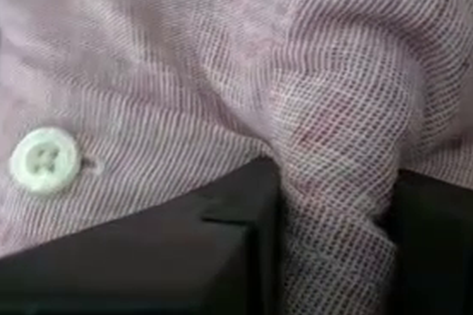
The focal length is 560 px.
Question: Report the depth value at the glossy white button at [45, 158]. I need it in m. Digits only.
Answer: 0.099

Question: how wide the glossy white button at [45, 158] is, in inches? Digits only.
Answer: 0.5

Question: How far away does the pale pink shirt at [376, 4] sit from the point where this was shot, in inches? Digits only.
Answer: 3.5

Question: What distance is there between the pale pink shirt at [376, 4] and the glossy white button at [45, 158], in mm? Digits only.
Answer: 63

